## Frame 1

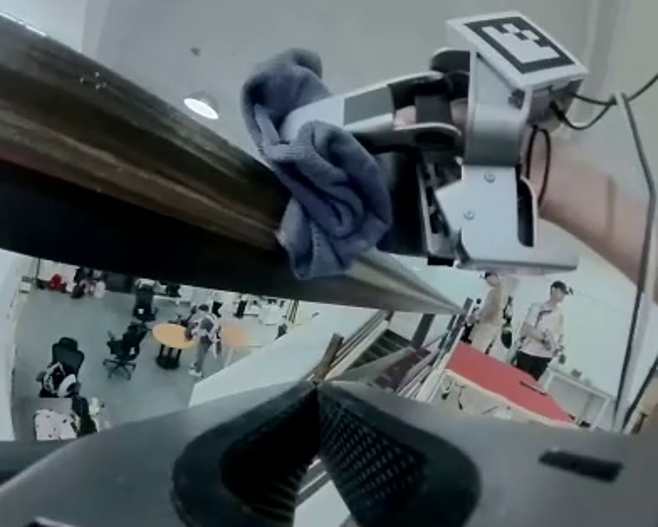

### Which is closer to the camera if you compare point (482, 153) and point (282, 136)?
point (482, 153)

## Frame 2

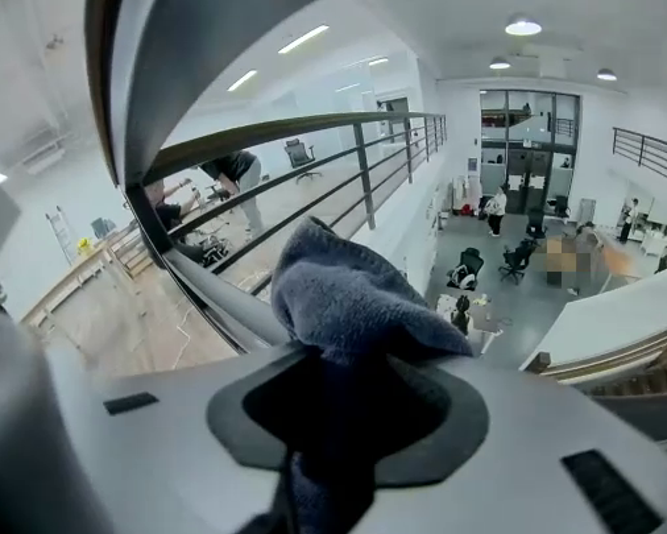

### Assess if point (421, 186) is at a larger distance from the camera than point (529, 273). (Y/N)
N

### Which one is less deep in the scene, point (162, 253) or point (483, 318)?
point (162, 253)

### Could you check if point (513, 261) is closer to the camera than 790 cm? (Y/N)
Y

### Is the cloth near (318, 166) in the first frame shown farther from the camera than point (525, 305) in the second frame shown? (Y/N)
N

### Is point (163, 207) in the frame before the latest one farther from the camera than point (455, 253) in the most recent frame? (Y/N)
N

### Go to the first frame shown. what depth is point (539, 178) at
12.6 cm

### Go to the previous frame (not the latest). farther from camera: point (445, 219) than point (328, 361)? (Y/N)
N

